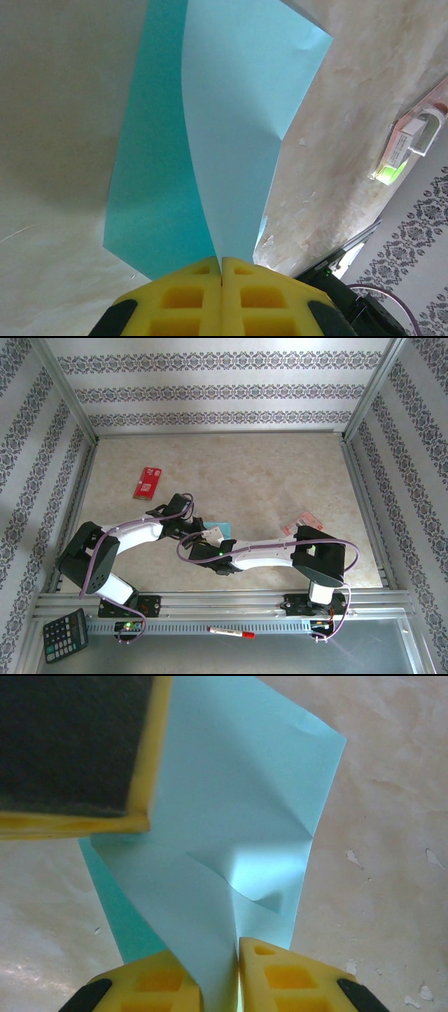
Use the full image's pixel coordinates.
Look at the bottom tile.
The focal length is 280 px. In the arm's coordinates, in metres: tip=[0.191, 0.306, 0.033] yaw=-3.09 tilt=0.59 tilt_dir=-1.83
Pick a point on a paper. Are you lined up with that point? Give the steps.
Paper: pixel (238, 795)
Where the gripper would land: (226, 951)
Offset right in the picture ~ 0.012 m
Offset up in the picture ~ 0.062 m
Picture right, in the arm's axes = (cos(yaw), sin(yaw)) = (cos(-3.09), sin(-3.09)) = (-0.999, -0.052)
Picture up, in the arm's axes = (-sin(yaw), cos(yaw)) = (0.052, -0.999)
Move = offset right * picture right + offset up * picture up = 0.012 * (-0.999, -0.052) + 0.062 * (0.052, -0.999) = (-0.009, -0.063) m
Goal = tip + move = (0.191, 0.306) + (-0.009, -0.063) = (0.182, 0.243) m
Length of the move = sqrt((-0.009)**2 + (-0.063)**2) = 0.064 m
Lined up (within 0.02 m)? 0.064 >= 0.02, so no
